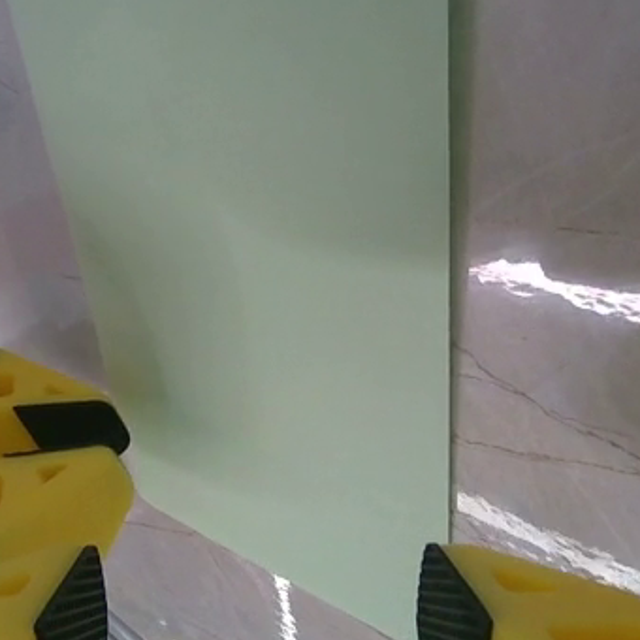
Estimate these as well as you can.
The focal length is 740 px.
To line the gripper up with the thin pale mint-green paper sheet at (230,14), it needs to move 0.005m to the left.
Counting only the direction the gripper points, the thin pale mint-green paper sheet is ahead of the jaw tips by 0.060m.
